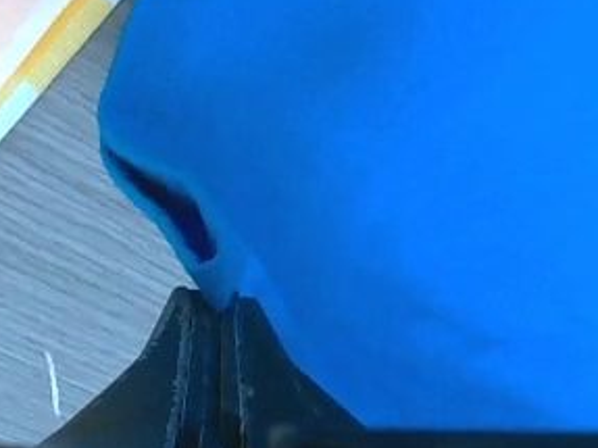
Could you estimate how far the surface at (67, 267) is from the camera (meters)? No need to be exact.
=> roughly 0.21 meters
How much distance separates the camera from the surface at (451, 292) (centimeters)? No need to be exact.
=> roughly 23 centimeters
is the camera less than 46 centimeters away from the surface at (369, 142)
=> yes
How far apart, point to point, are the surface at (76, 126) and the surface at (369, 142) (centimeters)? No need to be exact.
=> roughly 7 centimeters
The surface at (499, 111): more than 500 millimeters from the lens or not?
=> no
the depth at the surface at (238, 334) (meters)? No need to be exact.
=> roughly 0.12 meters
